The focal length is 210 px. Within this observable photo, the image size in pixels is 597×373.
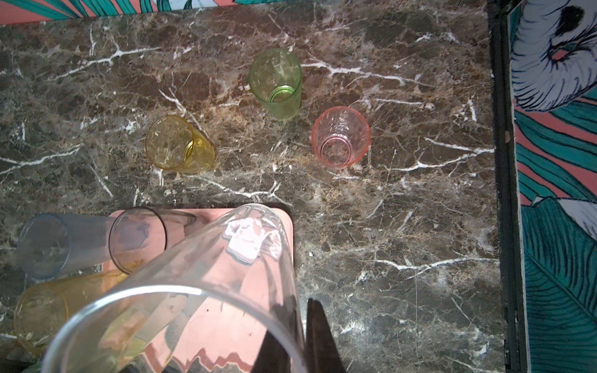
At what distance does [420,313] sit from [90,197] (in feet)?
2.232

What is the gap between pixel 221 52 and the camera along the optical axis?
1.433 feet

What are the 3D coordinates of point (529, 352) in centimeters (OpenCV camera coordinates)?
(41.8, 26.6, 37.4)

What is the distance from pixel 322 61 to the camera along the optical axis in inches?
16.22

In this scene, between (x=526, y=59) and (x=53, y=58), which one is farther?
(x=53, y=58)

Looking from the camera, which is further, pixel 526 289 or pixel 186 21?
pixel 186 21

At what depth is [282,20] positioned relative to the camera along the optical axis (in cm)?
42.8

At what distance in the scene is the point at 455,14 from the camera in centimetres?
39.1

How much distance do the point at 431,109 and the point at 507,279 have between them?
30.7cm

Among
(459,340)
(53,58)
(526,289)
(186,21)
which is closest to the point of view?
(459,340)

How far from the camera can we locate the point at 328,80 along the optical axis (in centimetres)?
40.8

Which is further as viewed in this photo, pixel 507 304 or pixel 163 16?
pixel 163 16

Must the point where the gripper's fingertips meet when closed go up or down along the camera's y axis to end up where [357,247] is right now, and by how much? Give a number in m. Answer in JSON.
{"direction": "down", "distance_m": 0.042}

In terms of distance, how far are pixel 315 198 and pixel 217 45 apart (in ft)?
1.197

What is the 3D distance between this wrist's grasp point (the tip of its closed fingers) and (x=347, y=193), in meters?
0.313

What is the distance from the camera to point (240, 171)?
1.355ft

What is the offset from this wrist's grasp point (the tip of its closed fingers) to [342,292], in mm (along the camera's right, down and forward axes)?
(85, 114, 280)

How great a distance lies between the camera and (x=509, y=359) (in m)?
0.345

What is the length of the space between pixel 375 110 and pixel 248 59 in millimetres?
271

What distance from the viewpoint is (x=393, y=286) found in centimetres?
36.6

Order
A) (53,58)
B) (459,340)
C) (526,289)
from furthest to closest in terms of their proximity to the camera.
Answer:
(53,58)
(526,289)
(459,340)

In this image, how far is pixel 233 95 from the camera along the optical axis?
1.400 ft

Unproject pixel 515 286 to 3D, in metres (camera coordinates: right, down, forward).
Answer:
(0.390, 0.154, 0.372)

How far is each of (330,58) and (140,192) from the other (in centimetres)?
46.0

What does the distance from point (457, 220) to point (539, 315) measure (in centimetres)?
20.5

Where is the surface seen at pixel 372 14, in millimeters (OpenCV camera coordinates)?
(148, -326, 408)

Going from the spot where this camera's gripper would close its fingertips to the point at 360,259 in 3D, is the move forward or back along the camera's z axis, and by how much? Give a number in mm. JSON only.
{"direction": "forward", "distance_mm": 281}
